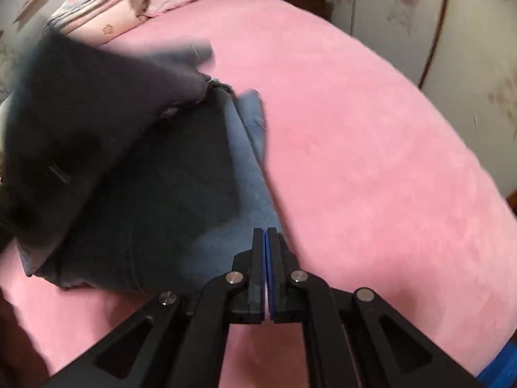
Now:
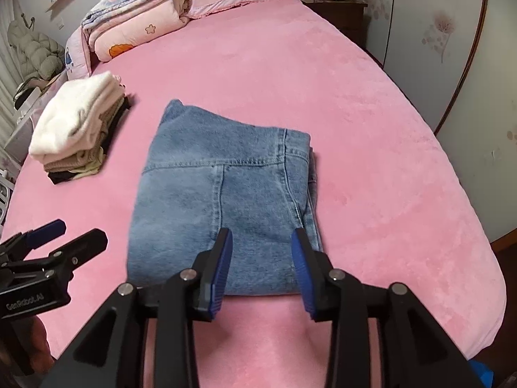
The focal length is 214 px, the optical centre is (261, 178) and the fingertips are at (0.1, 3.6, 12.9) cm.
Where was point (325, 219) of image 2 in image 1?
[282, 176]
